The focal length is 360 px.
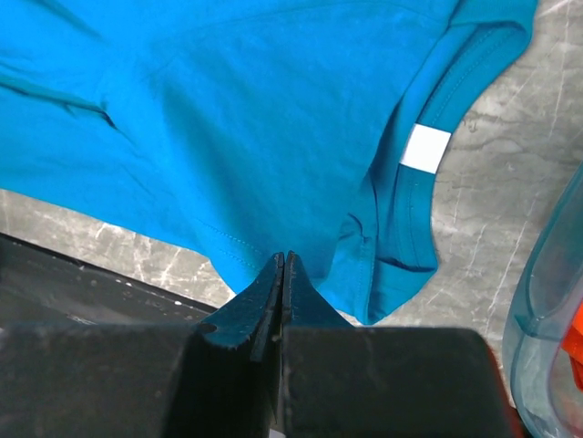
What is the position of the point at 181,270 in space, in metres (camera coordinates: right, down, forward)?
(-0.102, 0.046, 0.311)

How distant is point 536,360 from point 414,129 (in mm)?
135

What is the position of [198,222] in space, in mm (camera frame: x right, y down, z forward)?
(-71, 3, 254)

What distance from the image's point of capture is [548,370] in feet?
0.54

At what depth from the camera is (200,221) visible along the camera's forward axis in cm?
25.2

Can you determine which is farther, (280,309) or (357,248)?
(357,248)

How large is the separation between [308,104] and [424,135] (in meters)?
0.07

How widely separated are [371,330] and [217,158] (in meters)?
0.23

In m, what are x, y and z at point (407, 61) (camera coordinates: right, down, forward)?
(0.061, -0.088, 0.201)

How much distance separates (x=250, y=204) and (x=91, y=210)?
153 millimetres

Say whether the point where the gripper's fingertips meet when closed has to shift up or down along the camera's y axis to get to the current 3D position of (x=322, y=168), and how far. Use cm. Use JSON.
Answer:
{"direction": "up", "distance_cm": 5.0}

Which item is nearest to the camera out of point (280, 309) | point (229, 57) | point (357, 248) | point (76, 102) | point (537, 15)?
point (280, 309)

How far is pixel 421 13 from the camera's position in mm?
191

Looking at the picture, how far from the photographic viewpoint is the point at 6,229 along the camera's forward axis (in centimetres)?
35.2

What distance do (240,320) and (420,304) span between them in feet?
0.70

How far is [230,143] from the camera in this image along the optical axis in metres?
0.24

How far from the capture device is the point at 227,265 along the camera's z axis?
0.832ft

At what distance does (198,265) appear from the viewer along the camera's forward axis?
30.4cm

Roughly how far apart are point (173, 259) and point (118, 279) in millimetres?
70

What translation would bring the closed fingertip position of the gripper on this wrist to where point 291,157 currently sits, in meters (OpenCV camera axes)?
(0.000, -0.058, 0.087)

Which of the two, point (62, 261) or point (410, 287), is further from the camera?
point (62, 261)

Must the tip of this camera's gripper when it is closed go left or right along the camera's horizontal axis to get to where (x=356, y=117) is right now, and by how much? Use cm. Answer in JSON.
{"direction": "right", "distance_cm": 4.1}

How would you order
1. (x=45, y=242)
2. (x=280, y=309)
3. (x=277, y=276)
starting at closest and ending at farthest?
(x=280, y=309) < (x=277, y=276) < (x=45, y=242)

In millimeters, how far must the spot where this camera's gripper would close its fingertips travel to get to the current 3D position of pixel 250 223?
107

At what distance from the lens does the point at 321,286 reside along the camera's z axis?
262 mm

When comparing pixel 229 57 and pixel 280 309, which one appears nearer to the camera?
pixel 280 309

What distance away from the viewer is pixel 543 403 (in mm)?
173
